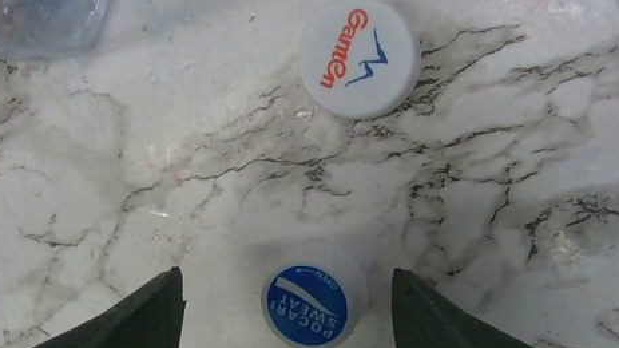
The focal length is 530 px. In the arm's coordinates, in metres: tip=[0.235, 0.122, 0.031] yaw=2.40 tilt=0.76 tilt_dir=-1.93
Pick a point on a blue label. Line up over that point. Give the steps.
Blue label: at (306, 303)
Going straight down, the gripper lands at: (285, 285)
Error right in the image ≈ 0.006 m
Error up in the image ≈ -0.005 m
Image right, in the arm's axes = (cos(yaw), sin(yaw)) = (cos(2.40), sin(2.40)) = (-0.737, 0.675)
Image up, in the arm's axes = (-sin(yaw), cos(yaw)) = (-0.675, -0.737)
Move = error right · image right + error up · image up = 0.006 · (-0.737, 0.675) + (-0.005) · (-0.675, -0.737) = (-0.001, 0.008) m
Goal = tip + move = (0.235, 0.122) + (-0.001, 0.008) = (0.234, 0.130) m
Distance to move = √((-0.001)² + 0.008²) = 0.008 m
Lined up already (within 0.02 m)? 0.008 < 0.02, so yes
